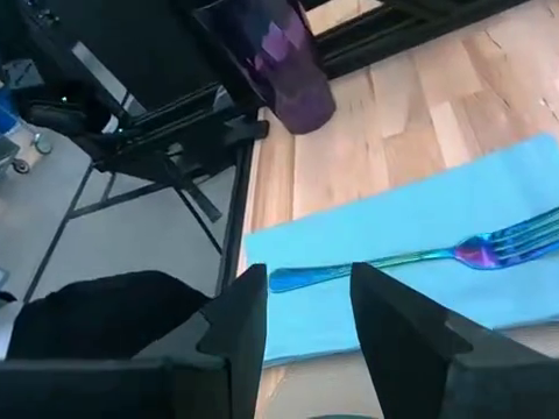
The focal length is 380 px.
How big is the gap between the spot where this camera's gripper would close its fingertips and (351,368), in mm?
161

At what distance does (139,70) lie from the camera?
1304 mm

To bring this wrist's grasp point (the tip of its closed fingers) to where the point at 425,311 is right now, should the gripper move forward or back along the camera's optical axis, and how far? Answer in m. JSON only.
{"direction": "back", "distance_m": 0.035}

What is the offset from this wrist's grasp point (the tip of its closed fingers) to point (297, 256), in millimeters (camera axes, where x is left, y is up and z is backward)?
(-6, -18, -193)

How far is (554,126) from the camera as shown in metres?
0.272

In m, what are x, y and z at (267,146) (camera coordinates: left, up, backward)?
(0.014, 0.070, -0.419)

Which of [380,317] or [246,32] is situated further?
[246,32]

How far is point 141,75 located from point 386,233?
1.285m

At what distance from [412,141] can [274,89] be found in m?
0.139

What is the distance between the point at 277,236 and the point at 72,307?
629mm

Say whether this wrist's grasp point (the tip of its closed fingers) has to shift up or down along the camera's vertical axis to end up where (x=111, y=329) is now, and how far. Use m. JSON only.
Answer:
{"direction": "down", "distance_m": 0.221}

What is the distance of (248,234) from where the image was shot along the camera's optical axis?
0.327 m

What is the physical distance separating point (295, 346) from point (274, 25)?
261mm

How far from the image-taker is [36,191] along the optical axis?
8.986ft

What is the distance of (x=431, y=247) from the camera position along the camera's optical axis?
0.251 meters

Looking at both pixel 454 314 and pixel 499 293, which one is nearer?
pixel 454 314

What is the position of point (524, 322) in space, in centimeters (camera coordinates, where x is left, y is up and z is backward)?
(-12.9, -6.0, -19.9)

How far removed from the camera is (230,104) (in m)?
0.465

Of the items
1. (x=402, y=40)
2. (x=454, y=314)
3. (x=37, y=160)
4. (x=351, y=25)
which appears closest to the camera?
(x=454, y=314)

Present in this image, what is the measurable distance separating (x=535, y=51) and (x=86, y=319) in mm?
813

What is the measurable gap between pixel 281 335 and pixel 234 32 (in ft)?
0.828

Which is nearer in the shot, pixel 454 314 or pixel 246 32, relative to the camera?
pixel 454 314

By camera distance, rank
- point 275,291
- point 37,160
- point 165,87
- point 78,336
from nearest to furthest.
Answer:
point 275,291, point 78,336, point 165,87, point 37,160

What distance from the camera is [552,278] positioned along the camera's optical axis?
0.201 meters

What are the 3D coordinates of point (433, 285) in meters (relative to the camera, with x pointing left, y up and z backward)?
(-0.096, -0.048, -0.236)

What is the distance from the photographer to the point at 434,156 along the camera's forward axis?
30.6cm

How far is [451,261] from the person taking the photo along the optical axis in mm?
240
